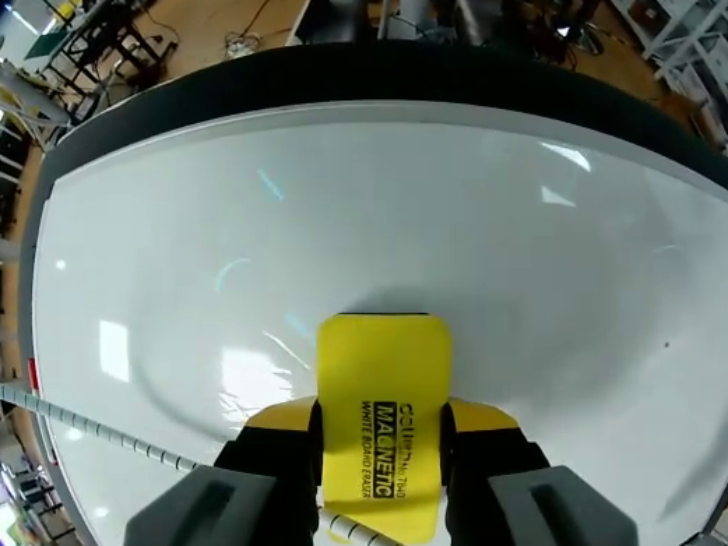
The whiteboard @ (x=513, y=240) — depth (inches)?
5.0
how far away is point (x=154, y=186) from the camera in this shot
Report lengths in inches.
6.1
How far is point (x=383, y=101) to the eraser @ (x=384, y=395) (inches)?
5.7
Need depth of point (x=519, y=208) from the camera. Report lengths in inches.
5.1
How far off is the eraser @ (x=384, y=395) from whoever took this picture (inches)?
3.6
